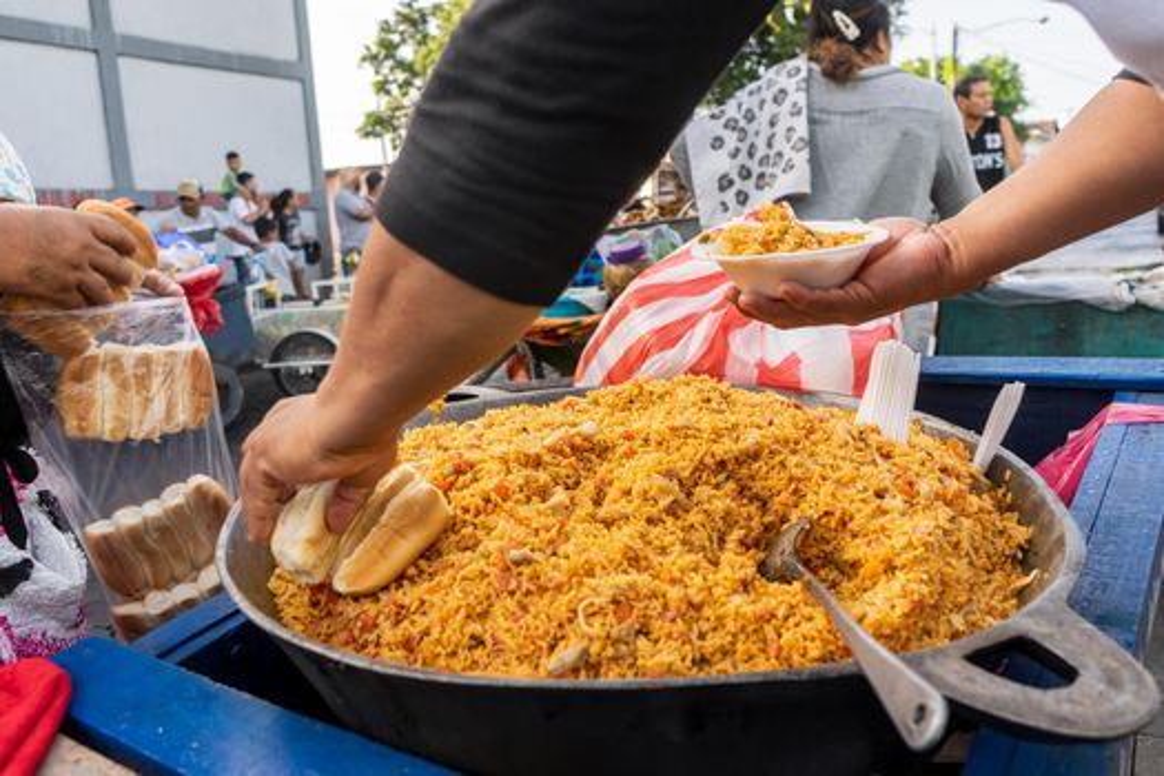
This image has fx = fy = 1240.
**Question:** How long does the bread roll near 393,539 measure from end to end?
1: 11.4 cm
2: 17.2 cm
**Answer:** 1: 11.4 cm

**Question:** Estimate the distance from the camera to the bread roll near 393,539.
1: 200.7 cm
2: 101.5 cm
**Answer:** 2: 101.5 cm

